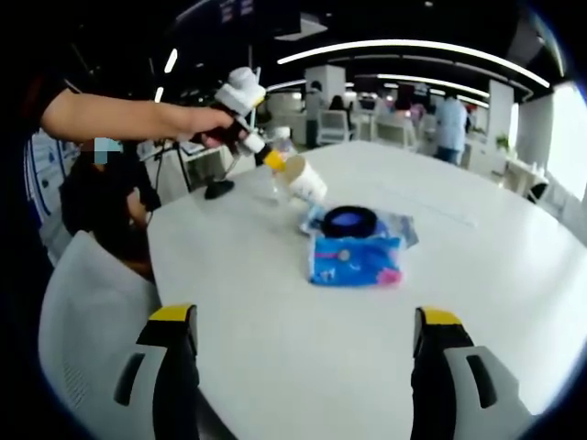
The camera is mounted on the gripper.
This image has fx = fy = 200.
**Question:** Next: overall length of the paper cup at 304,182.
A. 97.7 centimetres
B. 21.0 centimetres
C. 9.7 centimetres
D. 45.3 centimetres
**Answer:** C

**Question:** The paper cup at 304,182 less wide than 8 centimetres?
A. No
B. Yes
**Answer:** B

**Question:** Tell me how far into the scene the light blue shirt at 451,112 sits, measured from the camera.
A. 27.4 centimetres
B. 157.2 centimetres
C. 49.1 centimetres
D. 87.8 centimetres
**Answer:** B

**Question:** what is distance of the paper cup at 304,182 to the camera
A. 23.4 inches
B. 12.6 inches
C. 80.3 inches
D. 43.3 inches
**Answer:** B

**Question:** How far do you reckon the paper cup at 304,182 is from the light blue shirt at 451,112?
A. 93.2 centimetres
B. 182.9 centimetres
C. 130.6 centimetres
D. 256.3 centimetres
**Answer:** D

